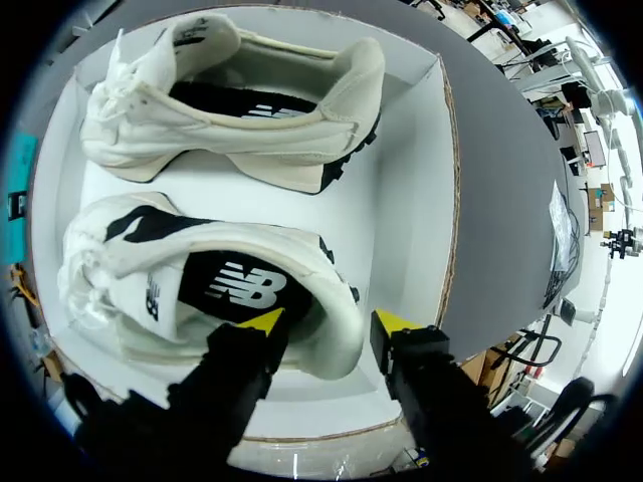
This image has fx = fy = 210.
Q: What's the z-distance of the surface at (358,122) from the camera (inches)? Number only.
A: 4
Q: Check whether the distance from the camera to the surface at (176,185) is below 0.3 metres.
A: Yes.
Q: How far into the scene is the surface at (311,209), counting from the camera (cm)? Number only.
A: 19
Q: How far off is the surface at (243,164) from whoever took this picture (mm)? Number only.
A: 168
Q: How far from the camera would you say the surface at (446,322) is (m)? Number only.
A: 0.25
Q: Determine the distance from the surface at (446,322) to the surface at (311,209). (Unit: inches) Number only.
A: 9
